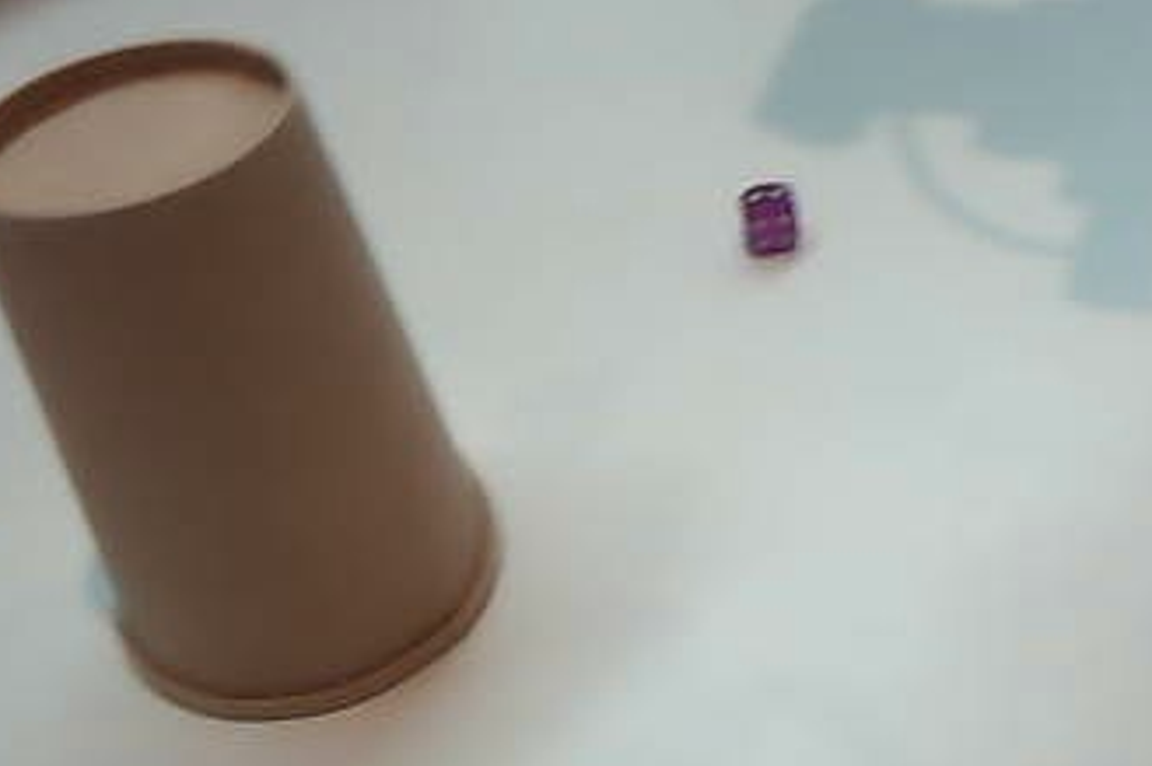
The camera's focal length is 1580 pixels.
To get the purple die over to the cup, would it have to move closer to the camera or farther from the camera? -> closer
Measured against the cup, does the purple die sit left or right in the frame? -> right
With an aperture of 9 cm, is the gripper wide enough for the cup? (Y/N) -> Y
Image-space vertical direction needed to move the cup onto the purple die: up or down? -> up
